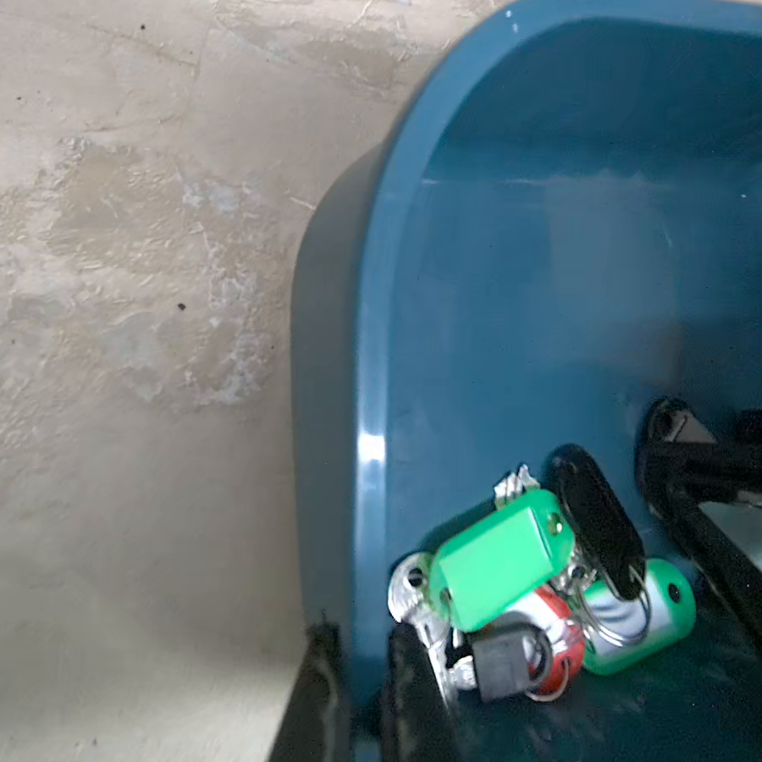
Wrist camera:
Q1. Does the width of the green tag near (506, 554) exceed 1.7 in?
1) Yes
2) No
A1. 2)

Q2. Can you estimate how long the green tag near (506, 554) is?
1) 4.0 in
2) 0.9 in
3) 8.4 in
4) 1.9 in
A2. 4)

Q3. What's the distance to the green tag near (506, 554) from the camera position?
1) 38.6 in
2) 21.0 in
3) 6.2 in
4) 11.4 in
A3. 3)

